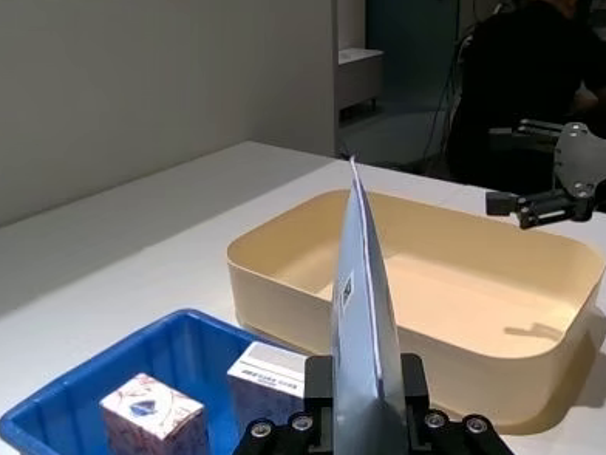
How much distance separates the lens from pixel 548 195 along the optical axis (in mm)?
442

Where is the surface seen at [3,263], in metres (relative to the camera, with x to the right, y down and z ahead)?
(-0.390, 0.046, 0.822)

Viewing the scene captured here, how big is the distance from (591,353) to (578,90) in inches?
52.40

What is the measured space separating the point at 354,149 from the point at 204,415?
3013 mm

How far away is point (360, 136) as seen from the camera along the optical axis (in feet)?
11.642

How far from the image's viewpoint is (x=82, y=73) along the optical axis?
3.194ft

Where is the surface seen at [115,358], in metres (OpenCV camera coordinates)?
(-0.149, 0.103, 0.504)

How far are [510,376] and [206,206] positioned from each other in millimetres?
614

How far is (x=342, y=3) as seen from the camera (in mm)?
3823

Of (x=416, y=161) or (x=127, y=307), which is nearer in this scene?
(x=127, y=307)

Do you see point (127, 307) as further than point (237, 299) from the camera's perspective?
Yes

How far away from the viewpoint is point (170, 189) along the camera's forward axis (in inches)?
41.49

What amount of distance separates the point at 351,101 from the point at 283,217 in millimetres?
3269

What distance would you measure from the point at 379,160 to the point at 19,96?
240.7 centimetres

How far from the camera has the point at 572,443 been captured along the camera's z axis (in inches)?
19.21

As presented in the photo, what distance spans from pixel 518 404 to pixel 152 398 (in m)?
0.280

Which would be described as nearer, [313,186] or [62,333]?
[62,333]

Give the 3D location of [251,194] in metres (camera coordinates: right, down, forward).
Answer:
(-0.085, -0.056, 1.016)

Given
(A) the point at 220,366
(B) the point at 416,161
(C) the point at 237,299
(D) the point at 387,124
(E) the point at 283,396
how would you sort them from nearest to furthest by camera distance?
(E) the point at 283,396 → (A) the point at 220,366 → (C) the point at 237,299 → (B) the point at 416,161 → (D) the point at 387,124

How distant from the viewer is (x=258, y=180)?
3.536 ft

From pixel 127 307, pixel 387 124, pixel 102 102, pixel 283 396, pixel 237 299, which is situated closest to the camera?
pixel 283 396

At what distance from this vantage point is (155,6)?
1.045 meters

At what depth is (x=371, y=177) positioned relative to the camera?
1.059m
